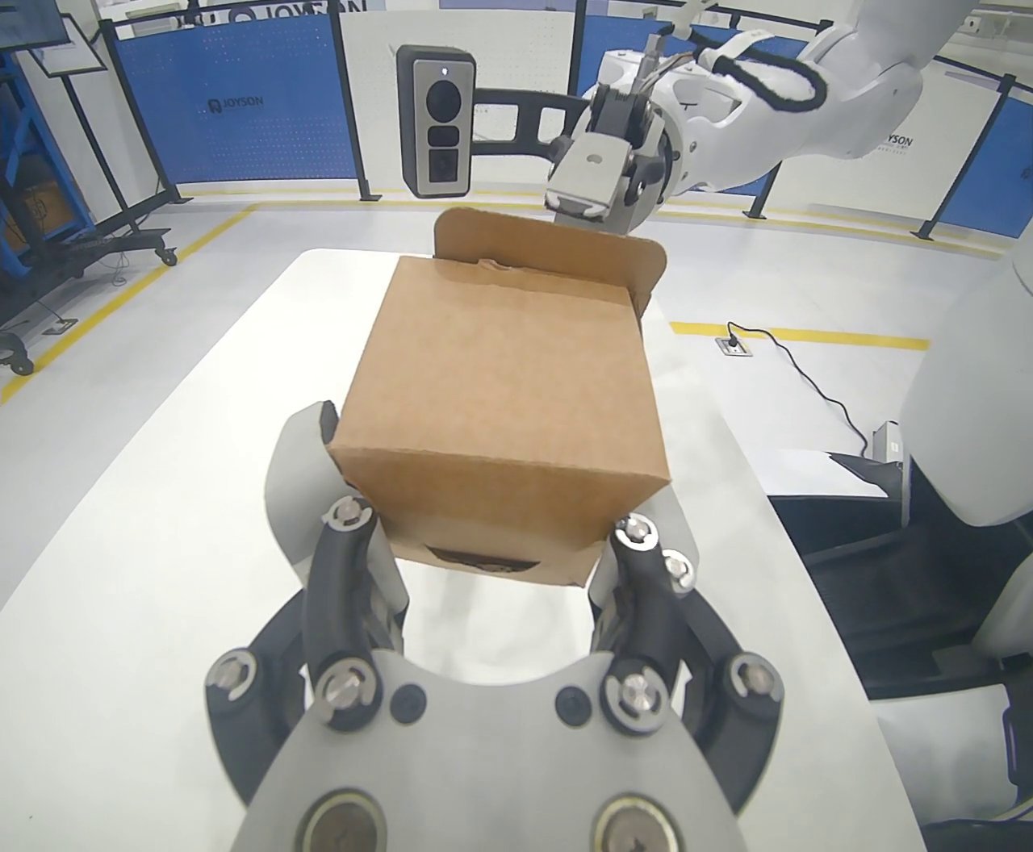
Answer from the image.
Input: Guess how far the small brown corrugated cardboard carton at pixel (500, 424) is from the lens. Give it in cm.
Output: 8.8 cm from the camera.
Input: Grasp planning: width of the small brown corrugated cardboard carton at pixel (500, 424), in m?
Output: About 0.073 m.
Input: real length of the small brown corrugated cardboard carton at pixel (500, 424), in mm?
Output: That's around 109 mm.
